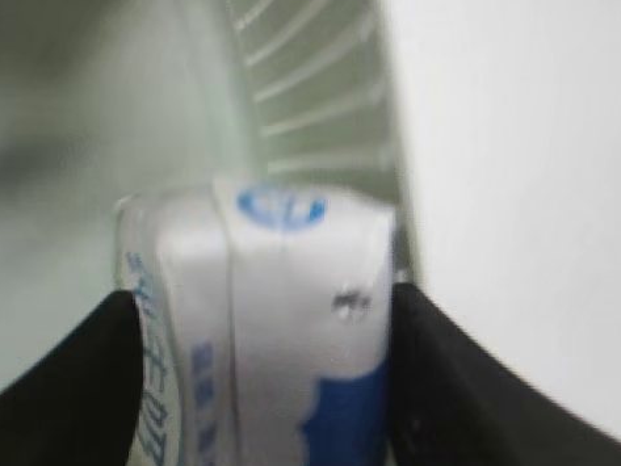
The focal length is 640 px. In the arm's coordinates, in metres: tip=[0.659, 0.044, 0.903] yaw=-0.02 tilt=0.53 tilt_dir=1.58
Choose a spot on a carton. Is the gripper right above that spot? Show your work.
Carton: at (261, 351)
Going straight down, the gripper lands at: (264, 342)
Error right in the image ≈ 0.000 m
Error up in the image ≈ 0.001 m
Image right, in the arm's axes = (cos(yaw), sin(yaw)) = (cos(-0.02), sin(-0.02)) = (1.000, -0.020)
Image up, in the arm's axes = (-sin(yaw), cos(yaw)) = (0.020, 1.000)
Move = error right × image right + error up × image up = 0.000 × (1.000, -0.020) + 0.001 × (0.020, 1.000) = (0.000, 0.001) m
Target = tip + move = (0.659, 0.044) + (0.000, 0.001) = (0.659, 0.045) m
Distance to move = √(0.000² + 0.001²) = 0.001 m
Lined up (within 0.02 m)? 0.001 < 0.02, so yes
